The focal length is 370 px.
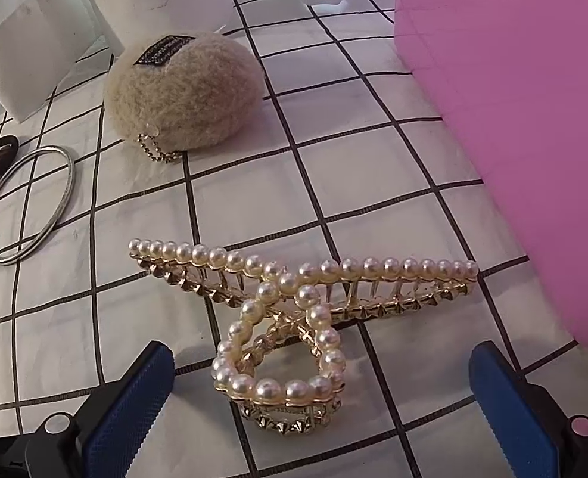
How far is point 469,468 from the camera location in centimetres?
8.8

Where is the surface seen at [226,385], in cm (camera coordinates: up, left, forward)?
(-3.3, 1.6, 7.7)

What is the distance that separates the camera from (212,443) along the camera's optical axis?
0.099m

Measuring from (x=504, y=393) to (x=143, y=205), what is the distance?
0.146 m

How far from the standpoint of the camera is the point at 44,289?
5.07 inches

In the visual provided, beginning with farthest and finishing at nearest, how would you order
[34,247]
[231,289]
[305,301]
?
[34,247] > [231,289] > [305,301]

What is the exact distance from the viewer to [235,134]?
159mm

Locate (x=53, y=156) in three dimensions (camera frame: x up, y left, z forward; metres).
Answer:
(0.046, 0.134, 0.168)

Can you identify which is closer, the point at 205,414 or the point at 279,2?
the point at 205,414

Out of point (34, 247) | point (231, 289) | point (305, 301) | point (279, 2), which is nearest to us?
point (305, 301)

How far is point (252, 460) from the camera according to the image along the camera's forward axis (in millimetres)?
96

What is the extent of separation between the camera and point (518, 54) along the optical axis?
8.6 centimetres

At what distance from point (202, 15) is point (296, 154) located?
0.122 metres

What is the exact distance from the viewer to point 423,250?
126 millimetres

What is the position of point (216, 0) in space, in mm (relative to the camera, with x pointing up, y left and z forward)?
(147, 51, 190)

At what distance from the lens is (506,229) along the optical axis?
126mm

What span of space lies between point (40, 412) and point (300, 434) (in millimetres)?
100

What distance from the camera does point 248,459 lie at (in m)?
0.096

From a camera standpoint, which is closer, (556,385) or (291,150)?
(556,385)

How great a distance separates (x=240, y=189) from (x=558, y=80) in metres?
0.118

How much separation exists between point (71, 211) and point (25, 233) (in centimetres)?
3.1

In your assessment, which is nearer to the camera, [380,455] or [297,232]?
[380,455]

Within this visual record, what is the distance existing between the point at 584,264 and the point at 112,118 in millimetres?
190
